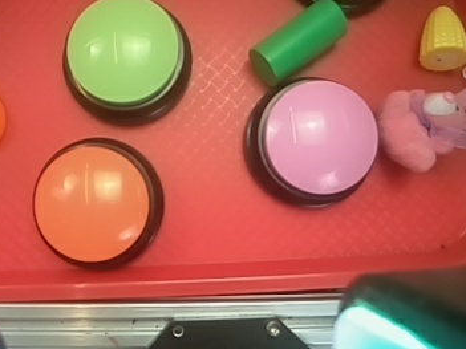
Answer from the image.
(1) A list of the two items meant to run from right to left was accidentally written left to right. Which item heads that mistaken list, the pink button at column 316, row 138 or the pink toy?
Solution: the pink button
(2) To keep a tool well away from the pink button at column 316, row 138, on which side of the pink toy should it wait, right or left in the image?
Solution: right
(3) Which of the green cylinder at column 296, row 43 or the pink button at column 316, row 138 leaves more empty space between itself and the bottom of the image?
Solution: the green cylinder
